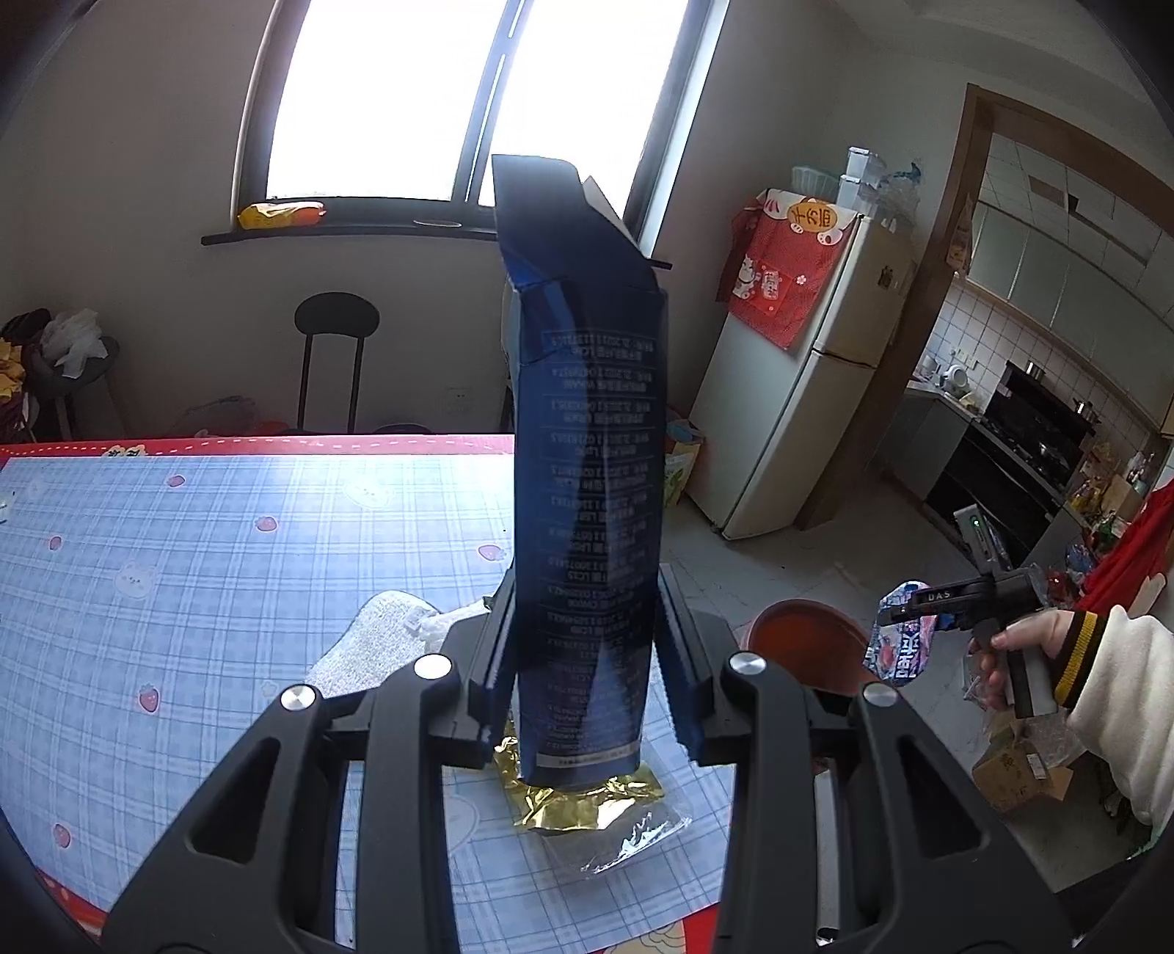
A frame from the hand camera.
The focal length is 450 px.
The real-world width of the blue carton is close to 3.2cm.
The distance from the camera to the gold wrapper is 25.4cm.
